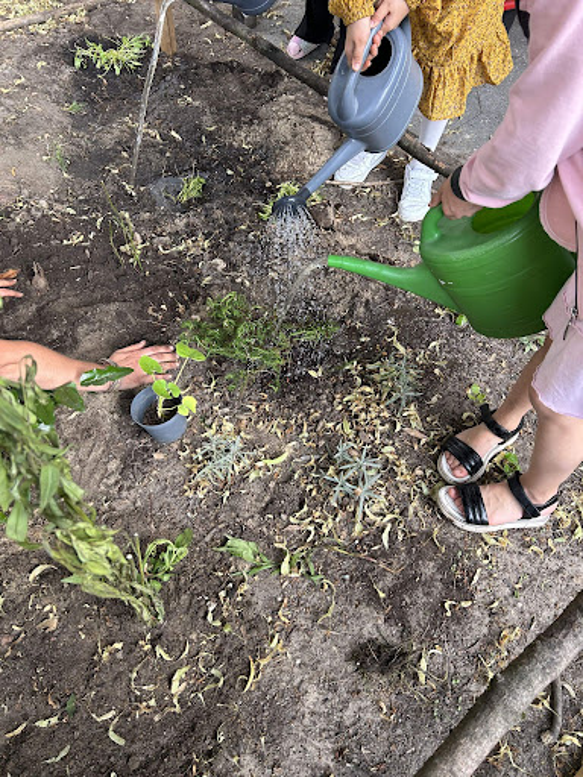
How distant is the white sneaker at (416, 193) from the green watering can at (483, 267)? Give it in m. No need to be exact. 0.83 meters.
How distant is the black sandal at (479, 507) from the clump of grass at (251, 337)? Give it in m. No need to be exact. 0.62 meters.
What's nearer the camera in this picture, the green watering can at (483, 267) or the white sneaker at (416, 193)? The green watering can.
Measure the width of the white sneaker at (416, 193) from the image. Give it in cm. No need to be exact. 8 centimeters.
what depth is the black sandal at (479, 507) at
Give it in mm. 1722 millimeters.
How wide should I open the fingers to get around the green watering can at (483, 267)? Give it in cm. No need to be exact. 22 centimeters.
